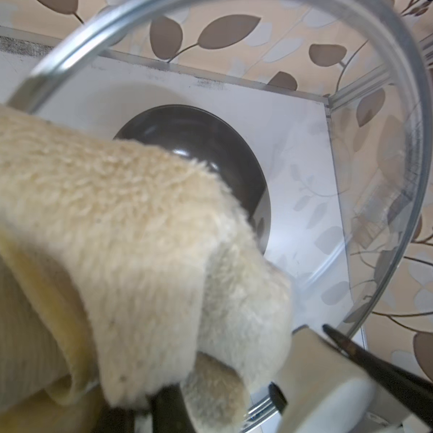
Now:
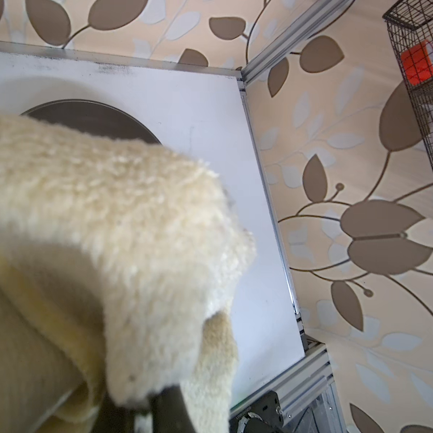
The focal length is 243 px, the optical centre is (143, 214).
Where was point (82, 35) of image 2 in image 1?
[188, 52]
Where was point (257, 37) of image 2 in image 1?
[355, 66]
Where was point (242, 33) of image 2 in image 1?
[339, 61]
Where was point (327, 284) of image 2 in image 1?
[408, 334]
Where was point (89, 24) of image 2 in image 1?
[198, 43]
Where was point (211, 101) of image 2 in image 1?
[296, 123]
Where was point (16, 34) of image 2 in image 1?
[135, 47]
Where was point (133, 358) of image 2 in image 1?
moved
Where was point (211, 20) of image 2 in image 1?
[312, 46]
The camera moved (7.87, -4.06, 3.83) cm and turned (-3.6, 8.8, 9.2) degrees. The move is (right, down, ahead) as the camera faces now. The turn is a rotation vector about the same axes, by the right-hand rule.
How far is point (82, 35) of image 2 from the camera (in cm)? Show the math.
Same point in image 1: (188, 52)
Lens distortion: small, but non-square pixels can throw off triangulation
Depth by eye ≈ 45.9 cm
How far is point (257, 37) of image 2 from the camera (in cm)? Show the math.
Same point in image 1: (355, 66)
Lens distortion: small, but non-square pixels can throw off triangulation
Depth by eye ≈ 57.3 cm
